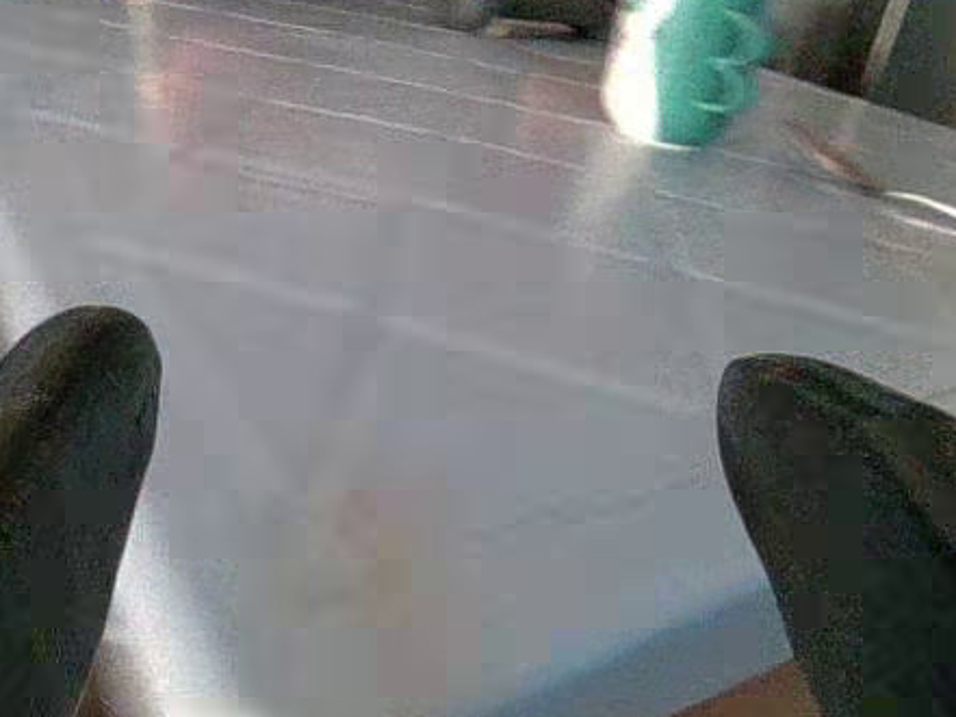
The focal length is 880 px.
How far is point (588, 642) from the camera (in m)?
0.163
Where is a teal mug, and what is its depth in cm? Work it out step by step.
Location: (692, 40)
Opposite edges: (616, 35), (755, 74)
Size in pixels = √((755 - 616)² + (74 - 35)²) = 144 px
Actual size ≈ 8.3 cm
Distance from the camera = focal length · actual size / size in pixels = 880 · 8.3 / 144 = 50.7 cm
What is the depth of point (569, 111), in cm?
54.5
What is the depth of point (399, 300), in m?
0.286
